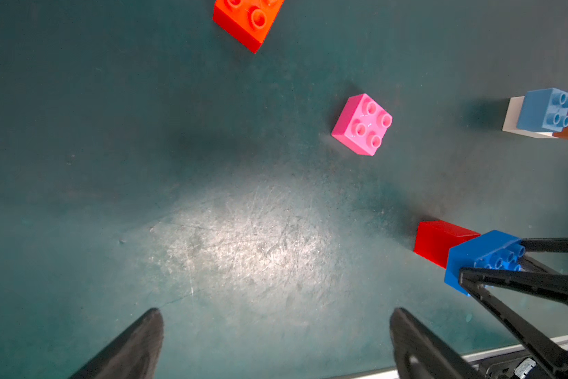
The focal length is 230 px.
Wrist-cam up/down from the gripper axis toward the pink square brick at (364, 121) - Up
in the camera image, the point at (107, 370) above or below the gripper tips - Below
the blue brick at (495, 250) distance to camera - 18cm
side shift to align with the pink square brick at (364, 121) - 6cm to the right
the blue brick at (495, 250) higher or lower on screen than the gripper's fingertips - Higher
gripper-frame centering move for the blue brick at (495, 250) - 17cm to the right, 3cm down
